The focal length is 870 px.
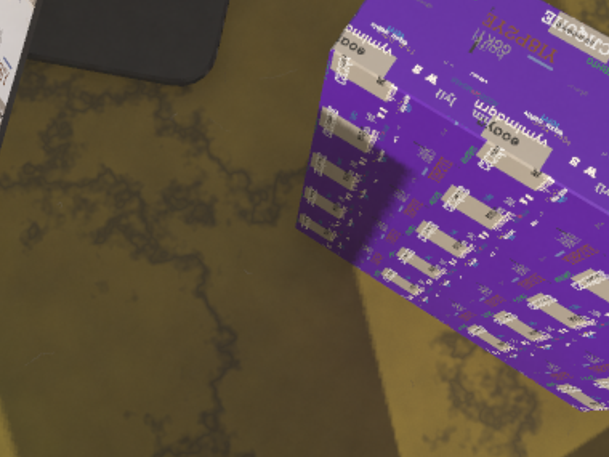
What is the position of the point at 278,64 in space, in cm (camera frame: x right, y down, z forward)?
(-1.8, -11.2, 59.7)

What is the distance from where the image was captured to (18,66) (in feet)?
1.433

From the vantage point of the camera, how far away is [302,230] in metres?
0.565

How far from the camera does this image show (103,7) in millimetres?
589

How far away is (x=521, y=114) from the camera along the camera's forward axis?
0.991ft

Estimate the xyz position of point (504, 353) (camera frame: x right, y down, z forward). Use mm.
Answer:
(118, 74, 540)

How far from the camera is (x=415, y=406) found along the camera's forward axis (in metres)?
0.551

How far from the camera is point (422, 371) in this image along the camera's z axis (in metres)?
0.556

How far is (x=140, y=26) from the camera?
23.12 inches

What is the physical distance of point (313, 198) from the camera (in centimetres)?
48.3
